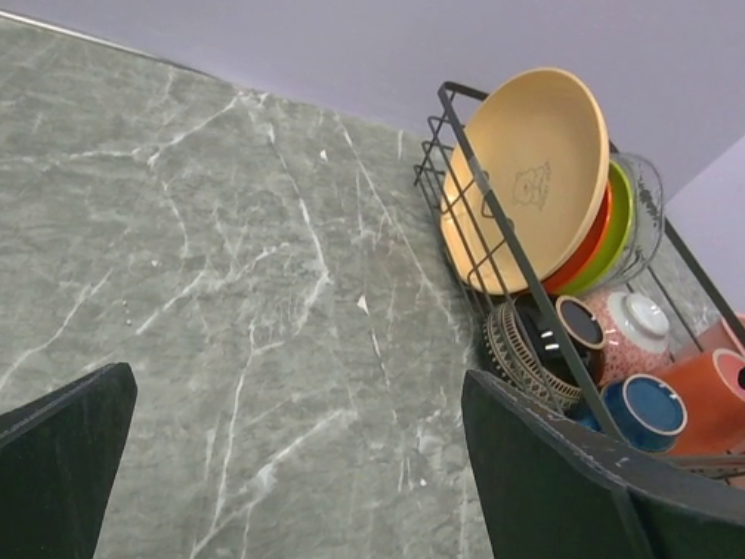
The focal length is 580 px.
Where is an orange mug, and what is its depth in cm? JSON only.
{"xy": [726, 411], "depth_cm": 43.5}
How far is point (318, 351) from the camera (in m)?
0.454
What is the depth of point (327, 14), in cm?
60.4
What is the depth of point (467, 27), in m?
0.640
